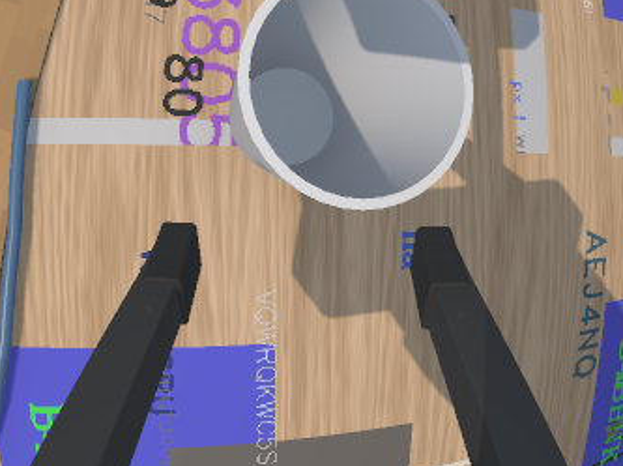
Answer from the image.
Please report the distance between the lens and the spot at 350,186.
A: 16.3 inches
B: 6.6 inches
C: 10.4 inches
Answer:
B
Determine whether the spot at 384,146 is located at a distance greater than 5.8 inches from the camera.
A: No
B: Yes
Answer:
B
Find the depth of the cup at 352,87.
A: 3.7 inches
B: 8.4 inches
C: 5.5 inches
Answer:
B
How far into the scene is the spot at 509,255, counting from the camera?
A: 10.8 inches
B: 19.7 inches
Answer:
A
Distance from camera: which is greater, the spot at 86,100 or the spot at 521,87?
A: the spot at 86,100
B: the spot at 521,87
Answer:
B
What's the range from the camera to the spot at 333,137?
A: 9.1 inches
B: 4.7 inches
Answer:
A
Quick one: depth of the spot at 64,352?
A: 12.1 inches
B: 8.6 inches
Answer:
B
Determine the distance from the cup at 352,87 to the spot at 509,255.
A: 5.0 inches
B: 1.4 inches
C: 2.7 inches
Answer:
A
